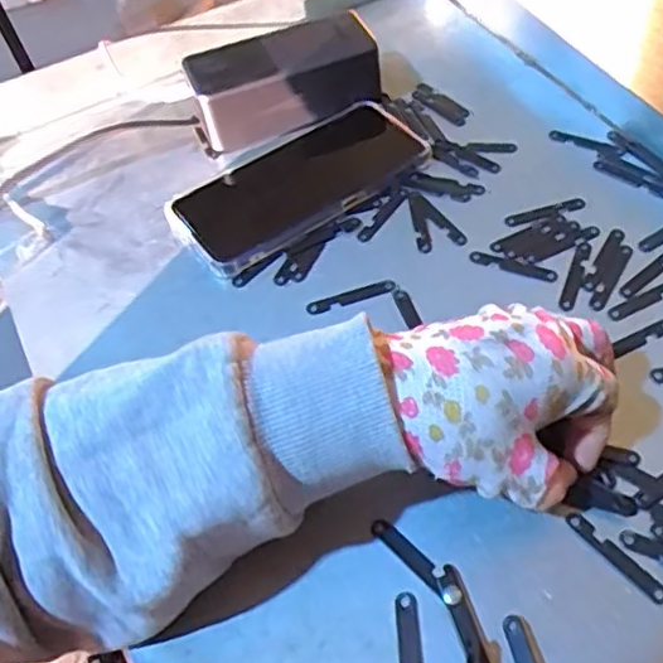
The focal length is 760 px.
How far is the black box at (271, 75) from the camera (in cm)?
53.9
